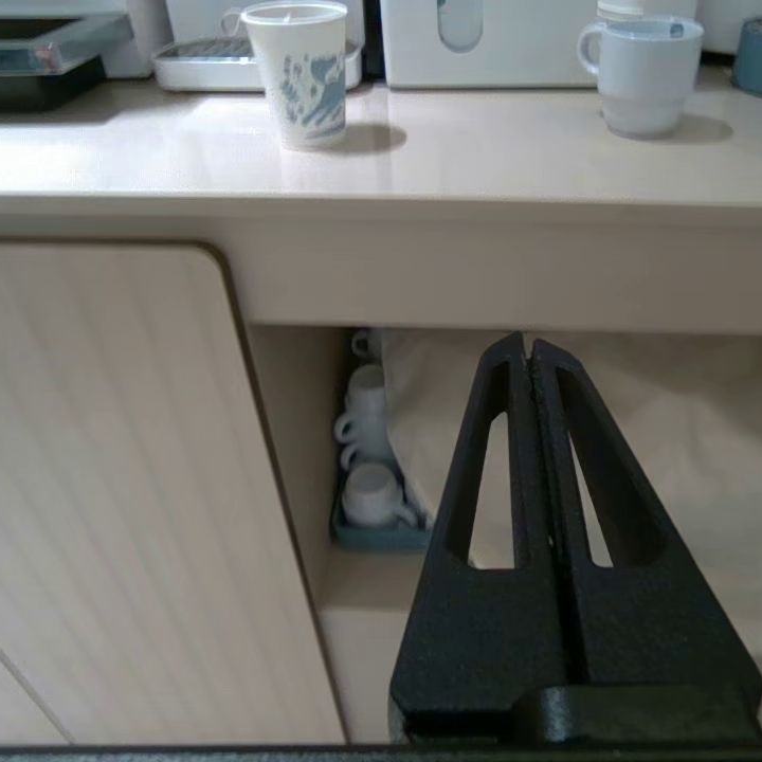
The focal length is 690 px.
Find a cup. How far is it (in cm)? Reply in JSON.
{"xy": [643, 67], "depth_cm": 51.2}
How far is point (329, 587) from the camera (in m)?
0.806
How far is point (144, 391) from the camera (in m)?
0.567
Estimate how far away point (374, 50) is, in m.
0.667
